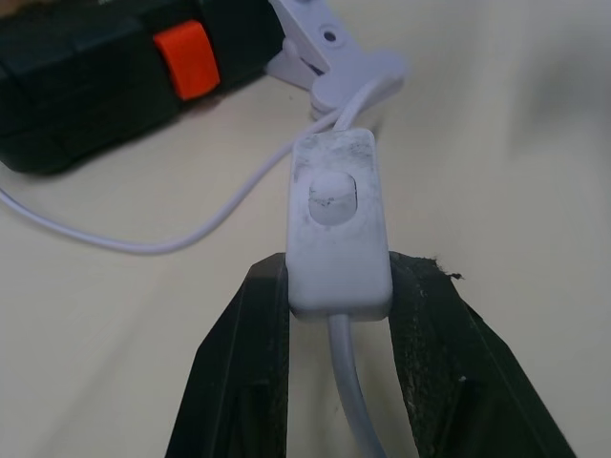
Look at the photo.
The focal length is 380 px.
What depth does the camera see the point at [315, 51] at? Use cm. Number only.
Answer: 22.9
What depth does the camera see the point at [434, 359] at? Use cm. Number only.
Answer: 6.5
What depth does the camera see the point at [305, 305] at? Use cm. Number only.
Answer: 8.4
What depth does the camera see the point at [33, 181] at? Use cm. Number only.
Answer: 21.8
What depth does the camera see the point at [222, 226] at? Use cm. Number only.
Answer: 17.9
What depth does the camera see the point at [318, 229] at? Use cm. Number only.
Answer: 9.0
